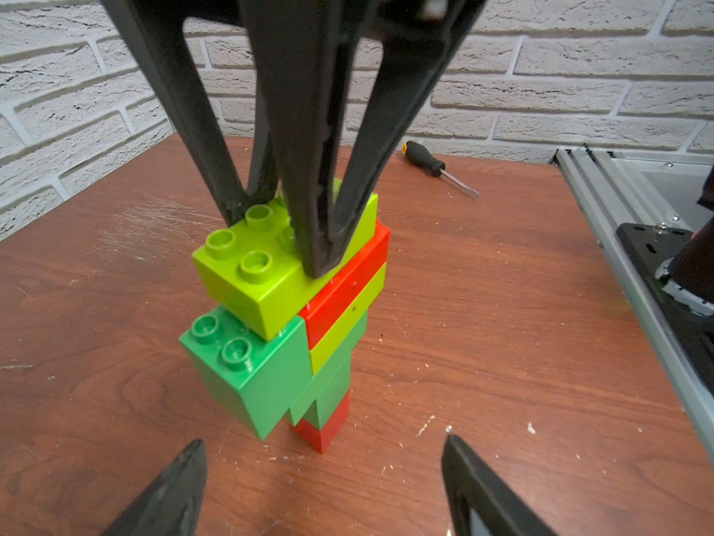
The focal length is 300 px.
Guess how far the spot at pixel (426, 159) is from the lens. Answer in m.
Close to 0.482 m.
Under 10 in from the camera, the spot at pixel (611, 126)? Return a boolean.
false
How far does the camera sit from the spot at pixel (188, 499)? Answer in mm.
It's roughly 74 mm from the lens.
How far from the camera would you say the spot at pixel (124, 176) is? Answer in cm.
Its depth is about 46.4 cm.
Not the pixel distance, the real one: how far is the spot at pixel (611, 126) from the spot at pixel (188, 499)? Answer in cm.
Looks like 67.6 cm.
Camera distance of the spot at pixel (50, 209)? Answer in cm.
It's 41.0 cm away.
